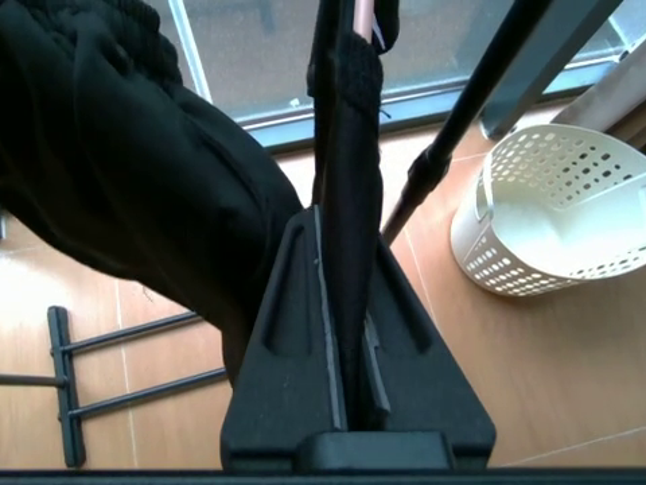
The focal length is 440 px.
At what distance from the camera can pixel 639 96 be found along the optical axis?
40.47 inches

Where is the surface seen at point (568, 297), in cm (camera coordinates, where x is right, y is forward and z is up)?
(68.3, 124.9, -15.2)

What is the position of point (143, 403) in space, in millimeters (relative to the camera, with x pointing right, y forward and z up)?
(-463, 1089, -414)

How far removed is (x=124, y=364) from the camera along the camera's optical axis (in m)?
1.11

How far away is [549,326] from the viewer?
121.8 centimetres

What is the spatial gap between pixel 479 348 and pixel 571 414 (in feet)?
0.90

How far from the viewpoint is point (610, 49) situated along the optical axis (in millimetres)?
1410

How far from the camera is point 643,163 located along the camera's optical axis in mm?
988

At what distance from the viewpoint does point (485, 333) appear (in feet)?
3.94

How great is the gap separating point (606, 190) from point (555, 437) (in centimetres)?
62.5

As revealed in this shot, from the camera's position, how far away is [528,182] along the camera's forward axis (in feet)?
3.92

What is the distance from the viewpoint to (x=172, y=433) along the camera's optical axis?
1069 millimetres

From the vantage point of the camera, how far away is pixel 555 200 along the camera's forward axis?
1.19 meters

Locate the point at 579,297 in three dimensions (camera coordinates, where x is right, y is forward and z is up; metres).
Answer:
(0.713, 1.251, -0.152)

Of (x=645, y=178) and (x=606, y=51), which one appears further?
(x=606, y=51)

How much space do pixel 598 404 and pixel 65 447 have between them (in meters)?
1.35

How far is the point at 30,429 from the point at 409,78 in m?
1.38

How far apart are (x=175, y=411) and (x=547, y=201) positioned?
112.2cm

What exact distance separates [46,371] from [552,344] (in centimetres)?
134.8
